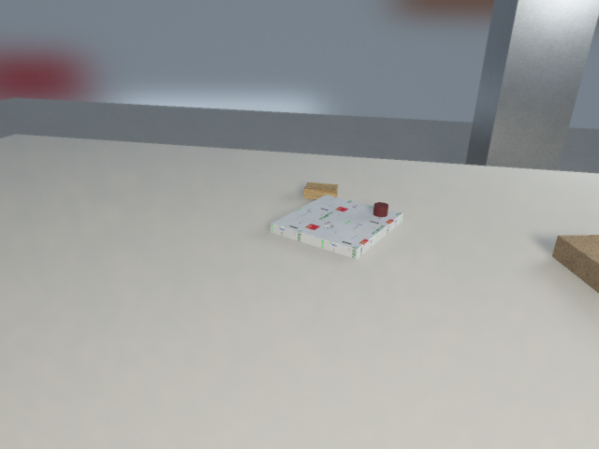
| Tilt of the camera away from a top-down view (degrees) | 66 |
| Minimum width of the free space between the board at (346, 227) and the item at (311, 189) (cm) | 0.8 |
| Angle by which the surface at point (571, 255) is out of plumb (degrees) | 0 |
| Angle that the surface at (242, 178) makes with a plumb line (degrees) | 90 |
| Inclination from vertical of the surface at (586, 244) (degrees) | 90 |
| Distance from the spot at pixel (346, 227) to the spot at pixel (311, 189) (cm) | 15.0 |
